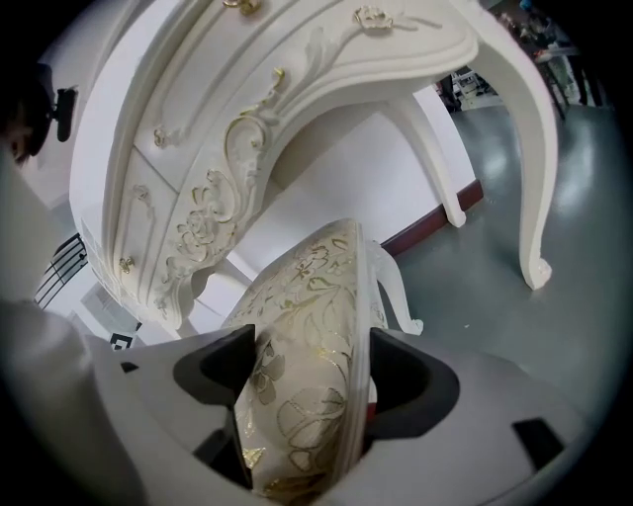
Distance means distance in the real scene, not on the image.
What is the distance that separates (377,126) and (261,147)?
517mm

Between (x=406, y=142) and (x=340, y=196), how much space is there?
0.315m

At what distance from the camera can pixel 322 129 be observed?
0.361 metres

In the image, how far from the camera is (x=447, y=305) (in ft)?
1.287

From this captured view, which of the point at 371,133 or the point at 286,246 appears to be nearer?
the point at 371,133

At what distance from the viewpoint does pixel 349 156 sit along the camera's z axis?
452 millimetres

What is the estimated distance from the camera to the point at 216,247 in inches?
6.42

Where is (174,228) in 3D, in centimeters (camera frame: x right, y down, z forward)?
(-17.8, -3.6, 15.0)

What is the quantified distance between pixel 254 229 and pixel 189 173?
54.6 centimetres

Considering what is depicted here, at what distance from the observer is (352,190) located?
51.6 cm

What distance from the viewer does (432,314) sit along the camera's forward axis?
418 millimetres

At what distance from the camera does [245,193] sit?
12.6 centimetres

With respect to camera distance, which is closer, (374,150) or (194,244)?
(194,244)

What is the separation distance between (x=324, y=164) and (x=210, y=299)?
1.178 meters

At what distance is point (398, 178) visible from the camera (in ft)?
1.541

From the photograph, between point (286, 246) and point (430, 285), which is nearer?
point (430, 285)

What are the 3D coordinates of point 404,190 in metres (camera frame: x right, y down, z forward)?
(0.344, -0.251, 0.490)

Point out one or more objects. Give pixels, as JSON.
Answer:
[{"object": "cushion", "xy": [307, 385]}, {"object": "stool leg", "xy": [395, 288]}]
